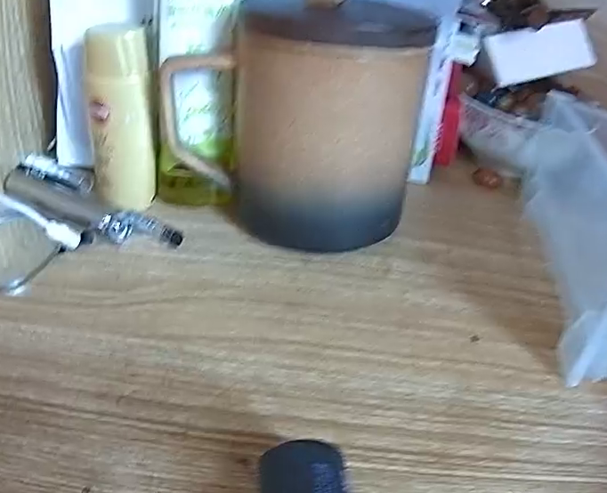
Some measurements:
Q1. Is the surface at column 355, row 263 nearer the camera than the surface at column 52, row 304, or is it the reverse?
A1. The surface at column 52, row 304.

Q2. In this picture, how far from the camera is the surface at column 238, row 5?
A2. ~24.2 cm.

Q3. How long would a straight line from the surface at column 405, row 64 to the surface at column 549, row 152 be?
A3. ~12.2 cm.

